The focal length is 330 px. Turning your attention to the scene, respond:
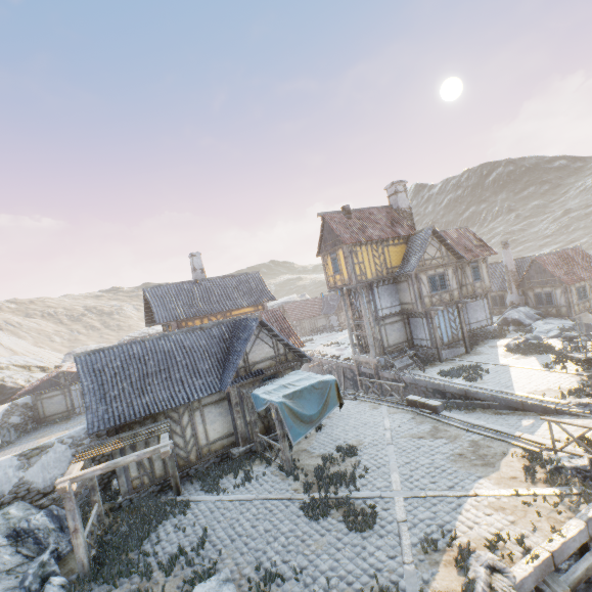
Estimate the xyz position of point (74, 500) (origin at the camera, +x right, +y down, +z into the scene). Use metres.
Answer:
(-6.56, 6.07, 9.75)

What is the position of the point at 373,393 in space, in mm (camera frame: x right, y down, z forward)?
(6421, 8040, 26848)

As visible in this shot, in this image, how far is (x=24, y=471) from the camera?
13694 millimetres

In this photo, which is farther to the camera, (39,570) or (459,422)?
(459,422)

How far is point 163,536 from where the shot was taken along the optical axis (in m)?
11.0

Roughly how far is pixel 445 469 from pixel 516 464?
2265mm

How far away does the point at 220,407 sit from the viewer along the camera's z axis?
1577cm

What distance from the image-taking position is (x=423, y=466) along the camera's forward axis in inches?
464

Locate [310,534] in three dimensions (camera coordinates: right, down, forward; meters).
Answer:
(0.43, 7.07, 9.65)

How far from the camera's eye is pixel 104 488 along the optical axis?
48.9 feet

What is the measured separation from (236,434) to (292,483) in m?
4.35

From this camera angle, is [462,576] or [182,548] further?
[182,548]

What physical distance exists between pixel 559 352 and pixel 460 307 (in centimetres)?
652

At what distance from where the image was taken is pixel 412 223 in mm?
28127

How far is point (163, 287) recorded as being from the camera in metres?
26.3

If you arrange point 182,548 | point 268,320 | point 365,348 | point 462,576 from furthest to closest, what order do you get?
point 365,348, point 268,320, point 182,548, point 462,576

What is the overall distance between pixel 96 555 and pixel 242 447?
6533 millimetres

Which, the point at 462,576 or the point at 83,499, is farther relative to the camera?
the point at 83,499

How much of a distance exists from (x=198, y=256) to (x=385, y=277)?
1586 cm

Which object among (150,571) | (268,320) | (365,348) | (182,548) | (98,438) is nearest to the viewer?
(150,571)

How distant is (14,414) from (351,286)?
30.9 meters

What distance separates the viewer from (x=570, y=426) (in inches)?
490

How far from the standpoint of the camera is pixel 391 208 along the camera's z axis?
28333 millimetres
